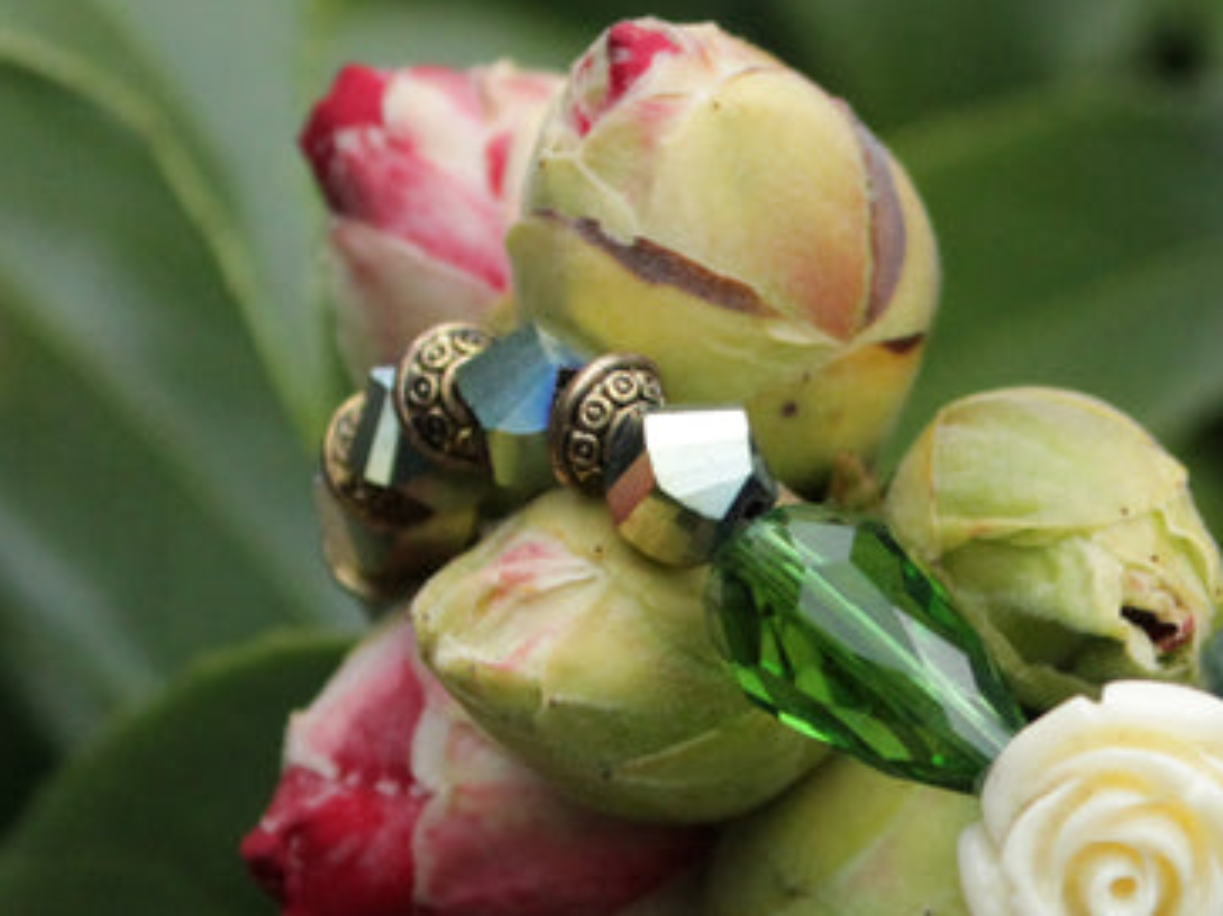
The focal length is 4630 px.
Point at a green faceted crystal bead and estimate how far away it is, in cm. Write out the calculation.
Position in the image: (857, 644)
Edges: (729, 543), (995, 756)
Span in pixels = sqrt((995 - 729)^2 + (756 - 543)^2) = 341 px
Real span: about 1.5 cm
Distance from the camera = focal length * real span / span in pixels = 4630 * 1.5 / 341 = 20.4 cm
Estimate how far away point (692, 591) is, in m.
0.20
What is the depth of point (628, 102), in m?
0.20
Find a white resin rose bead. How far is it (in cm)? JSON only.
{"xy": [1133, 853], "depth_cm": 19.7}
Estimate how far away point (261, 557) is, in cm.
30.7
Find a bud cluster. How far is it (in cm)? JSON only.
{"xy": [638, 587], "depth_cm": 20.4}
